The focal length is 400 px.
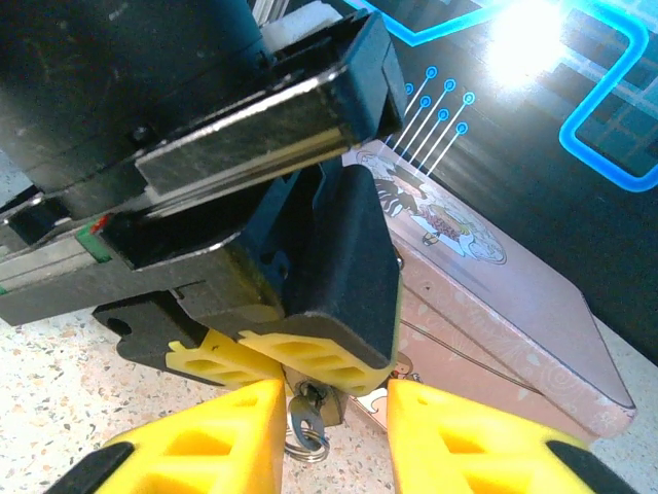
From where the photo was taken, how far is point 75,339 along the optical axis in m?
0.183

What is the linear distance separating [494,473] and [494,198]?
1.937 ft

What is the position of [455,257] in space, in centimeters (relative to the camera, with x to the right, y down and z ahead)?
(6.4, 0.3, 20.4)

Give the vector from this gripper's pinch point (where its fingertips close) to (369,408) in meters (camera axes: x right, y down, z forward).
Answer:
(0.021, 0.055, 0.137)

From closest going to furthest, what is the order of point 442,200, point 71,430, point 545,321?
1. point 71,430
2. point 545,321
3. point 442,200

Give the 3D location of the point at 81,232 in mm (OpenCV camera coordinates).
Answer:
(-43, -3, 70)

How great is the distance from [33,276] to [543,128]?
60.6 cm

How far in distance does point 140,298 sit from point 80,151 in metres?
0.033

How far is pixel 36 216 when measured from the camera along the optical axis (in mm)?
75

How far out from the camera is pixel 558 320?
21.1cm

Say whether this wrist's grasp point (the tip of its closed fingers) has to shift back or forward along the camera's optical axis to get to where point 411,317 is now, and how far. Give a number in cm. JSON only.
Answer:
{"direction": "forward", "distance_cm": 9.9}

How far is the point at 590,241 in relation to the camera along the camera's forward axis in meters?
0.535

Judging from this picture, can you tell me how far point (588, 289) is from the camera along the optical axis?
1.794ft

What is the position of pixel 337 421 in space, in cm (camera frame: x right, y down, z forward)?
(0.2, 5.3, 12.4)

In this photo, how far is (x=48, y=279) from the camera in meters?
0.078

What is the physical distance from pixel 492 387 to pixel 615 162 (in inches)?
18.33

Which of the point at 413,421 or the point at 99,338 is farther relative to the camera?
the point at 99,338

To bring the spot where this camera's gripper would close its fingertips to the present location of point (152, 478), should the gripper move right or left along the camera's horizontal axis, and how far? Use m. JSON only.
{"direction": "left", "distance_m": 0.028}

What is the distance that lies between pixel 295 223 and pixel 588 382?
0.496 ft

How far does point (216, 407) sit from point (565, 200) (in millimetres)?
587

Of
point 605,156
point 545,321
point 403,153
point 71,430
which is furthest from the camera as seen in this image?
point 403,153

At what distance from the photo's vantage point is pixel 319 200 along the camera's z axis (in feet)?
0.314

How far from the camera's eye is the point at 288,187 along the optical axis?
0.081m

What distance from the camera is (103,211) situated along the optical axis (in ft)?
0.231

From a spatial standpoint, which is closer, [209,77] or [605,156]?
[209,77]

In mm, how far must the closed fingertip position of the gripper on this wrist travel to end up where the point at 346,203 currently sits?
48

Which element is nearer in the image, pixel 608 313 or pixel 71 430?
pixel 71 430
